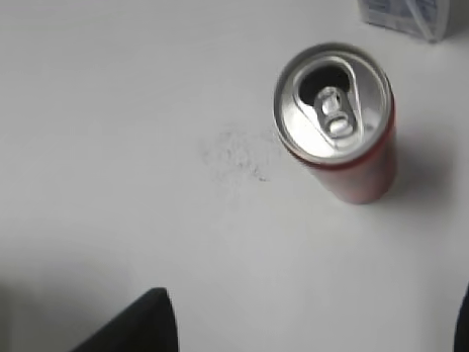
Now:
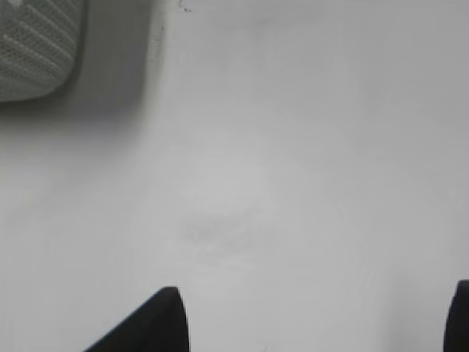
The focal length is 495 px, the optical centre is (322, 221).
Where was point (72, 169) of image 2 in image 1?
hidden
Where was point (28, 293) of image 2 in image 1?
out of view
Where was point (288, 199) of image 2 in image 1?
out of view
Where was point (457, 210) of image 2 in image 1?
out of view
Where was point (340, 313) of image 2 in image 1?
out of view
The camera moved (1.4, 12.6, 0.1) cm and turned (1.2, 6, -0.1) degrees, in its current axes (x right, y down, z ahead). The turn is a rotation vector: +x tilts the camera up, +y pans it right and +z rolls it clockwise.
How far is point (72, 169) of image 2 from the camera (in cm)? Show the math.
In image 1: hidden, so can't triangulate
Depth ≈ 35.2 cm
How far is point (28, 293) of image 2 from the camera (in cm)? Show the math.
In image 1: out of view, so can't triangulate
Depth ≈ 34.4 cm
